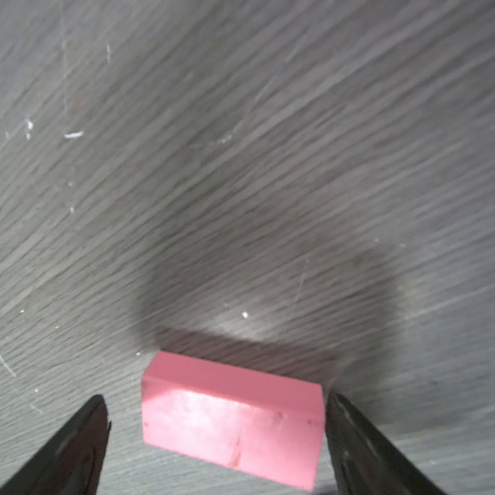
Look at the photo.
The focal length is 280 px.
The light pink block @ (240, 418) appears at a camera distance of 9 cm.
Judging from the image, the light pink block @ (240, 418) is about 6 cm long.
